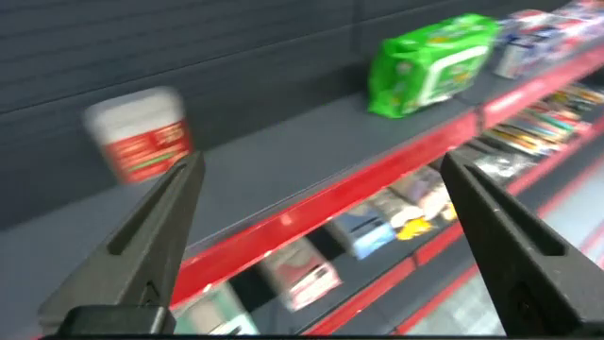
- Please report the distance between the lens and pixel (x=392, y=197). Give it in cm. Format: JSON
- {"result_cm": 86.3}
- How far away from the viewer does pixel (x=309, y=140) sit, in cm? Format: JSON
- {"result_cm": 44.3}
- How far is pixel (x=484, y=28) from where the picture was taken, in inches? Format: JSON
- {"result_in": 18.1}
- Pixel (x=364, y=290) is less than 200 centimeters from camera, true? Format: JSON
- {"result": true}
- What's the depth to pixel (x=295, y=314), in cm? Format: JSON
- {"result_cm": 66.7}
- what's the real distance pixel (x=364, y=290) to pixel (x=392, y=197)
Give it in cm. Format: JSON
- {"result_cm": 26.9}
